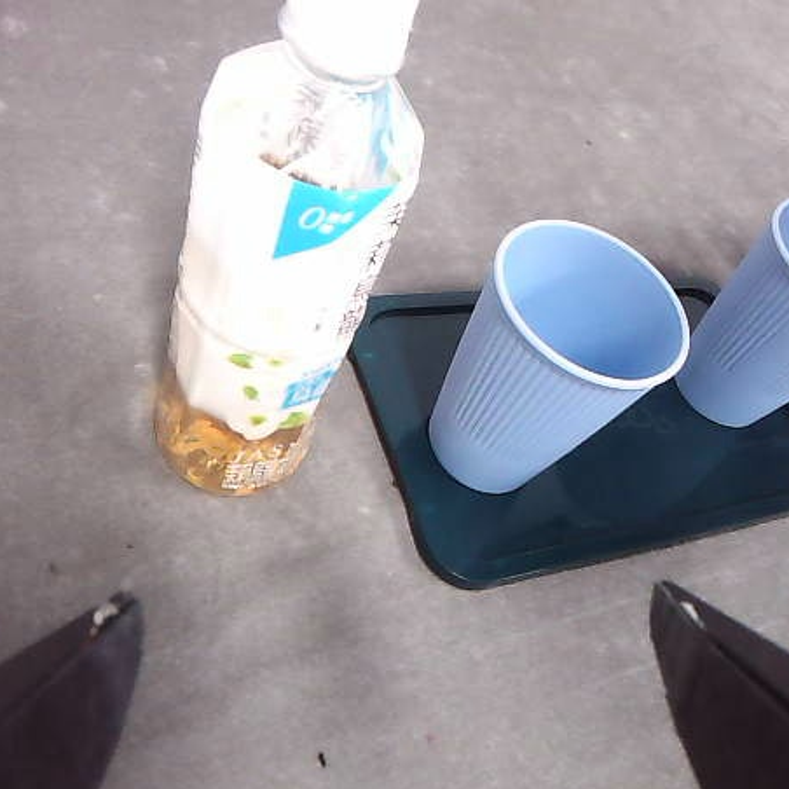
If you push the dark tray seen at column 662, row 479 toward the centre of the photo, on which side of it are you, right or left?
a. left
b. right
b. right
Suppose the picture is reflected across a vertical line. Would the blue cup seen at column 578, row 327 then sit to the left or right of the bottle seen at column 309, row 144?
a. left
b. right
a. left
Two claims: the blue cup is to the left of the bottle seen at column 309, row 144, or the blue cup is to the right of the bottle seen at column 309, row 144, from the camera's view. Which direction appears in the true claim: left or right?
a. right
b. left
a. right
To crop the bottle seen at column 309, row 144 out of the photo while keeping the blue cup, which edge should you trim from: bottom or top?
a. bottom
b. top
b. top
If a depth image from this camera shows near things brighter, would the blue cup appear darker than the bottle seen at column 309, row 144?
a. yes
b. no
a. yes
Would the blue cup have a bigger row number than the bottle seen at column 309, row 144 in an image array where row 0 is the top?
a. no
b. yes
b. yes
